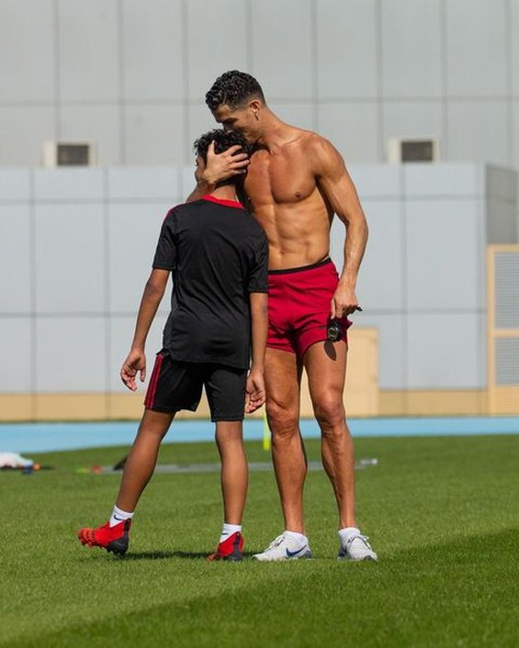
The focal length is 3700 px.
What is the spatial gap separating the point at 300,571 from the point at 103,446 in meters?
36.1

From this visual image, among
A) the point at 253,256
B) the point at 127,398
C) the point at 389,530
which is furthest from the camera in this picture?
the point at 127,398

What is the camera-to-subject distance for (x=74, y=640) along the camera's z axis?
12578 mm

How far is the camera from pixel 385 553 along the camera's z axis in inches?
740

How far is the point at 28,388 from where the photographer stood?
79062 millimetres

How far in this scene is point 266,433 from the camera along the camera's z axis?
46.7 metres

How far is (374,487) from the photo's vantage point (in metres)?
31.1

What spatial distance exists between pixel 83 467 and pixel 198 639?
27.8 meters

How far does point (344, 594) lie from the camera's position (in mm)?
14930

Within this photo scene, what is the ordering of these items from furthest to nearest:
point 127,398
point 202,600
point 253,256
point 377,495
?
1. point 127,398
2. point 377,495
3. point 253,256
4. point 202,600

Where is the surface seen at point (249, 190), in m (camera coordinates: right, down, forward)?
(-0.05, -0.67, 18.61)

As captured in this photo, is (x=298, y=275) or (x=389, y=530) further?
(x=389, y=530)

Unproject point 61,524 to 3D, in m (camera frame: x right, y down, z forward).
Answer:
(-1.27, 1.29, 23.70)

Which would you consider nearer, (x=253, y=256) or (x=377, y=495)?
(x=253, y=256)

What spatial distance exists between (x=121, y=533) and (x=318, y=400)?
3.90ft

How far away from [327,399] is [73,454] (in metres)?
29.2

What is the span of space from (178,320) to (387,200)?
6115 cm

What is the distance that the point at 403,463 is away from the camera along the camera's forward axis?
130ft

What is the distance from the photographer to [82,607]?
14.4 metres

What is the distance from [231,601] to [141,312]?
3.61 meters

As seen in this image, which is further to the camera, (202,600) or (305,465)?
(305,465)

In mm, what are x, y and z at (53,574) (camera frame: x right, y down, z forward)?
(-948, 1153, 17047)

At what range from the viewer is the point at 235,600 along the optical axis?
1454cm
